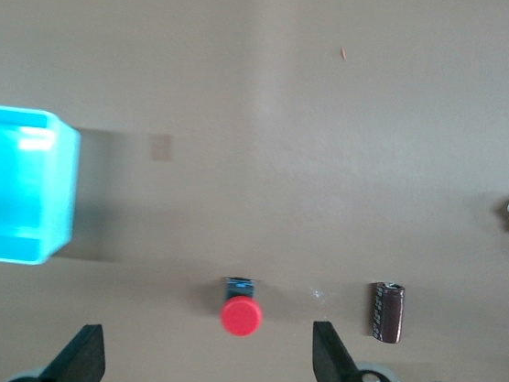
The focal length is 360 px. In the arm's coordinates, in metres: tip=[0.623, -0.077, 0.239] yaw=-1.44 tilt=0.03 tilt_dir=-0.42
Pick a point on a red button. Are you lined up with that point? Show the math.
Red button: at (241, 314)
Going straight down, the gripper lands at: (220, 239)
Gap right in the image ~ 0.020 m
Gap up in the image ~ -0.058 m
Image right, in the arm's axes = (cos(yaw), sin(yaw)) = (cos(-1.44), sin(-1.44)) = (0.130, -0.991)
Image up, in the arm's axes = (-sin(yaw), cos(yaw)) = (0.991, 0.130)
Move = gap right * image right + gap up * image up = 0.020 * (0.130, -0.991) + (-0.058) * (0.991, 0.130) = (-0.055, -0.027) m
New position = tip + move = (0.623, -0.077) + (-0.055, -0.027) = (0.568, -0.104) m
Length of the move = sqrt((-0.055)**2 + (-0.027)**2) = 0.061 m
Lined up (within 0.02 m)? 0.061 >= 0.02, so no
